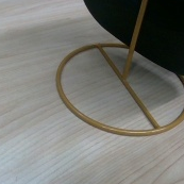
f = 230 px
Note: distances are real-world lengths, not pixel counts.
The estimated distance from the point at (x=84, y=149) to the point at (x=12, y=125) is 73 millimetres.
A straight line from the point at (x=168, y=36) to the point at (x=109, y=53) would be 108 millimetres long.
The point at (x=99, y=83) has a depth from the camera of 274 millimetres.
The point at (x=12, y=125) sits 218 millimetres from the camera.
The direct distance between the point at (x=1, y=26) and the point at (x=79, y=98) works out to 192 millimetres.
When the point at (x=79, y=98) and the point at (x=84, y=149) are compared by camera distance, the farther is the point at (x=79, y=98).
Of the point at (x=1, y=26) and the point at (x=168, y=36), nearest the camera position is the point at (x=168, y=36).
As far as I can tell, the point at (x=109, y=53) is 321 millimetres from the camera.
